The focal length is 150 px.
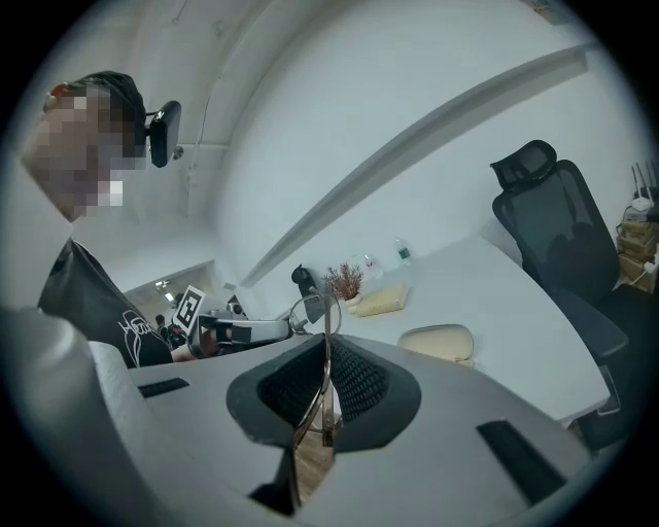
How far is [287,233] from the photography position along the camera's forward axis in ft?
4.73

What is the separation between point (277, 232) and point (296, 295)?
0.83 meters

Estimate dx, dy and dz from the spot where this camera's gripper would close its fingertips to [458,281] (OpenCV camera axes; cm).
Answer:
(47.8, 2.8, 36.2)

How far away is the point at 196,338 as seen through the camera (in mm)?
159

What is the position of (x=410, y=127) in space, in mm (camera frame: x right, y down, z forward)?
(449, -734, 648)

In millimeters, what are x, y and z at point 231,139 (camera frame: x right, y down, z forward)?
(-1273, -1560, 1521)

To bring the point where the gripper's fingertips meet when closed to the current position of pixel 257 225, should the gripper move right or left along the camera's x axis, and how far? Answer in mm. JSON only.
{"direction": "left", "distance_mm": 801}

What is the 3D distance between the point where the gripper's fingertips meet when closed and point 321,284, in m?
1.49

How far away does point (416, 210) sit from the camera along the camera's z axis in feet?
2.98

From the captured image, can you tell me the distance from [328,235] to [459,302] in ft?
3.62

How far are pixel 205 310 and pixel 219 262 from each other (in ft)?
9.45

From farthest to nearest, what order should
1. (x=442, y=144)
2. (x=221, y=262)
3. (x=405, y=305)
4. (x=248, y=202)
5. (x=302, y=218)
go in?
(x=221, y=262), (x=248, y=202), (x=302, y=218), (x=442, y=144), (x=405, y=305)

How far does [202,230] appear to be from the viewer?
2.40 meters

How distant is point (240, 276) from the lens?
7.665 feet

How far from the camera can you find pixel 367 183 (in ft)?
3.39

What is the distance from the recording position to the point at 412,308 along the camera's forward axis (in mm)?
514

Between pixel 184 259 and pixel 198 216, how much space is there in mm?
907

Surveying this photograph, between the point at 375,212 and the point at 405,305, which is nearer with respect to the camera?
the point at 405,305

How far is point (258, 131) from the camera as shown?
123.6 cm

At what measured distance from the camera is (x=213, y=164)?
5.579 feet

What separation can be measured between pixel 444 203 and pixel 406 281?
1.803 ft

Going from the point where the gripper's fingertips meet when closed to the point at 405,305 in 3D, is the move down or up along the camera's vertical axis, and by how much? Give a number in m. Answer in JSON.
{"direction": "down", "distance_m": 0.127}

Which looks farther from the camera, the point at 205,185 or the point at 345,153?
the point at 205,185

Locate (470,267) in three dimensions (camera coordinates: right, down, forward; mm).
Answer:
(558, 31, 493)

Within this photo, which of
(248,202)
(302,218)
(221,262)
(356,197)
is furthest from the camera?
(221,262)

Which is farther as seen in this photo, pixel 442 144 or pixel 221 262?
pixel 221 262

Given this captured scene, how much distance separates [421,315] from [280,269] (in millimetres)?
1720
